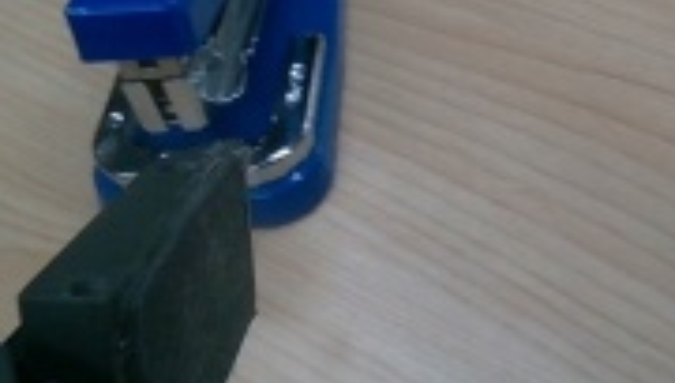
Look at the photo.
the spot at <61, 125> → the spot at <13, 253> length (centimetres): 4.1
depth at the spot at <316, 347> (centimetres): 17.7
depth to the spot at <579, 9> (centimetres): 22.6
